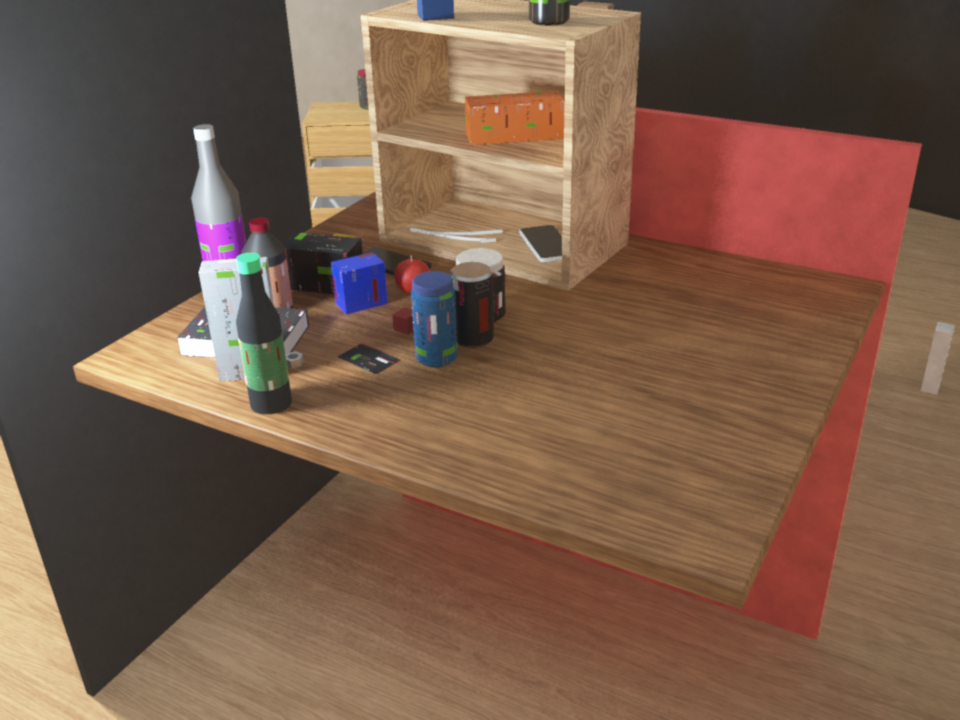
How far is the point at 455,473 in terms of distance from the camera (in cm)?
127.0

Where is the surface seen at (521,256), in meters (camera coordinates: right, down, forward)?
(0.076, -0.189, 1.801)

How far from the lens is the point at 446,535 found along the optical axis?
2.473 meters

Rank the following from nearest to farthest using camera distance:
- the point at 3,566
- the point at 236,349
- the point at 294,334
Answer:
the point at 236,349 → the point at 294,334 → the point at 3,566

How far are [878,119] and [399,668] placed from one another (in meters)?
3.243

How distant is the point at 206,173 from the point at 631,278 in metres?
0.744

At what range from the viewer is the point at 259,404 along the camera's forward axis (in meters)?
1.392

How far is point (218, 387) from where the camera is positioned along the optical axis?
1466 millimetres

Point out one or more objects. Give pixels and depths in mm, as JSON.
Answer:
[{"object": "box", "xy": [317, 259], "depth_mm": 1692}, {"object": "bottle", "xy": [216, 203], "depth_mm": 1601}]

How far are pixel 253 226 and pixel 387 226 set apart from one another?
1.237 feet

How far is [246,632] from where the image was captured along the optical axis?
7.245 ft

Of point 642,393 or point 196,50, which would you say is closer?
point 642,393

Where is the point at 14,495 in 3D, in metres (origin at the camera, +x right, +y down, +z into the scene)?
(-1.257, 0.366, 2.658)

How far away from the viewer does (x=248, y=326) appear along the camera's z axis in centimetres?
132.9

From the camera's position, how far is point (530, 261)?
5.846ft

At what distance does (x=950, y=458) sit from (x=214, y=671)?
1.987 meters

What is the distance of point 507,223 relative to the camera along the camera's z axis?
1935mm
